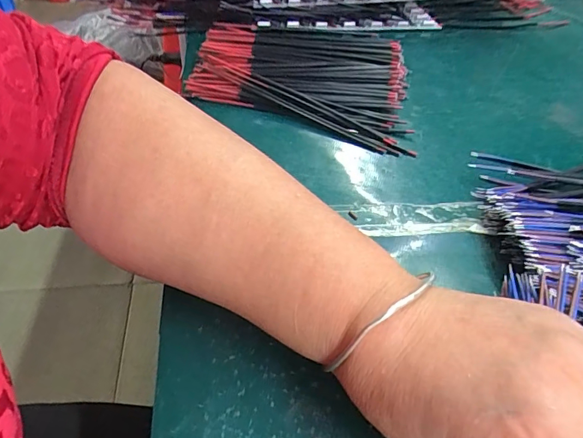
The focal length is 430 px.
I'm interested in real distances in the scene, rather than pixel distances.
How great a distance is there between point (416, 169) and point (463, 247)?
0.082 metres

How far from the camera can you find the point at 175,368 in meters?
0.220

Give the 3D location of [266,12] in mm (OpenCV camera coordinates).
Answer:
(-28, -235, 490)

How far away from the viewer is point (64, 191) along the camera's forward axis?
23.9 centimetres

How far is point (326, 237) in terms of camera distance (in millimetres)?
202

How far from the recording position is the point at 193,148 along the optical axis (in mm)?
222

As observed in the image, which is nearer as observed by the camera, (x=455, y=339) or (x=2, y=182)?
(x=455, y=339)

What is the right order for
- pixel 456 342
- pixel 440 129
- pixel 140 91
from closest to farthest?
pixel 456 342 < pixel 140 91 < pixel 440 129

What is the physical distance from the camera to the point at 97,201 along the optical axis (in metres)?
0.220

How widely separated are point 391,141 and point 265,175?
18.1cm

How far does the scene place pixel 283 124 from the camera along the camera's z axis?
1.236 feet

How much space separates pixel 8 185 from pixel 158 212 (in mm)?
77

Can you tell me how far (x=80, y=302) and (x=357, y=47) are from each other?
922mm

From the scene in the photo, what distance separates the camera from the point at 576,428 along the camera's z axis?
0.446 ft

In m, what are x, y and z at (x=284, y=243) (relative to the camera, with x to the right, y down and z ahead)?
(-0.003, 0.012, 0.200)

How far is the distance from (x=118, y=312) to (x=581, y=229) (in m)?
1.019

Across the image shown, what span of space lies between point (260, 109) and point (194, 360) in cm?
23.8

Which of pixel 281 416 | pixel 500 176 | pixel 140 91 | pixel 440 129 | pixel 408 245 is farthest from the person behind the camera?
pixel 440 129

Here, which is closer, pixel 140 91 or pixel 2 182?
pixel 2 182

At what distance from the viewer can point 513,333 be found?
16.4 centimetres

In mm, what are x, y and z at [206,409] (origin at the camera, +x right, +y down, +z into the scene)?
(-41, 92, 207)

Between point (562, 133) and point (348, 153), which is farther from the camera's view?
point (562, 133)

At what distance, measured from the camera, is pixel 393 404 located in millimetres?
166
